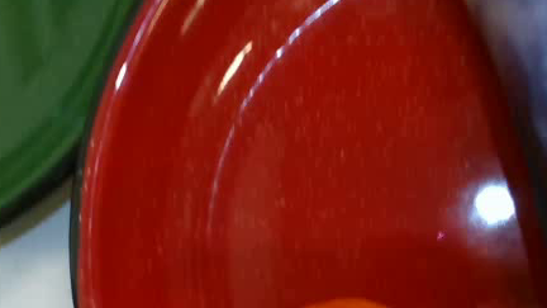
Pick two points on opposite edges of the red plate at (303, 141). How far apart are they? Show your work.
Physical span ≈ 13.1 cm
Opposite edges: (85, 168), (539, 235)
Span in pixels = √((539 − 85)² + (235 − 168)²) = 459 px
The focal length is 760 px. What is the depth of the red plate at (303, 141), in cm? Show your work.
Depth = focal length × physical span / span in pixels = 760 × 13.1 / 459 = 21.7 cm
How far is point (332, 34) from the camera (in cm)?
23.2
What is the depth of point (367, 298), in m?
0.232
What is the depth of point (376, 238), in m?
0.231
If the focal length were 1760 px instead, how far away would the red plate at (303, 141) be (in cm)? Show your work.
Depth = focal length × physical span / span in pixels = 1760 × 13.1 / 459 = 50.2 cm
